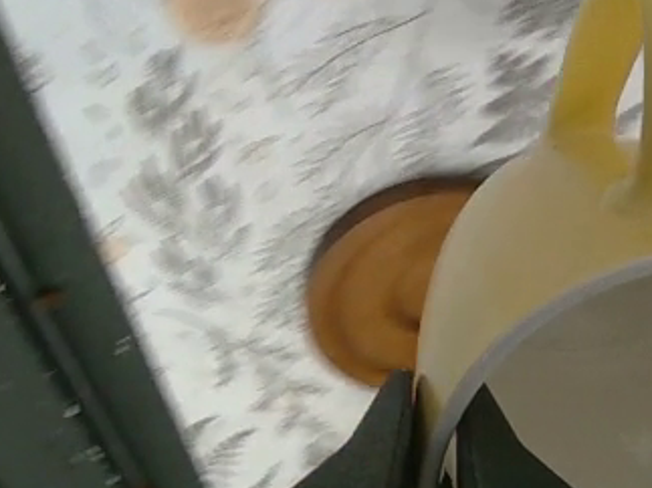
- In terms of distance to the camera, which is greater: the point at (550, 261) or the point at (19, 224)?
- the point at (19, 224)
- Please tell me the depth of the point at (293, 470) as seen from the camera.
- approximately 42.6cm
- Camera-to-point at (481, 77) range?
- approximately 30.2cm
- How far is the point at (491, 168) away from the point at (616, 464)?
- approximately 18.2cm
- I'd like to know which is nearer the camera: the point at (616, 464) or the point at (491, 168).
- the point at (616, 464)
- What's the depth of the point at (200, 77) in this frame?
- approximately 29.1cm
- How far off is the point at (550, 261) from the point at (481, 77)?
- approximately 20.2cm
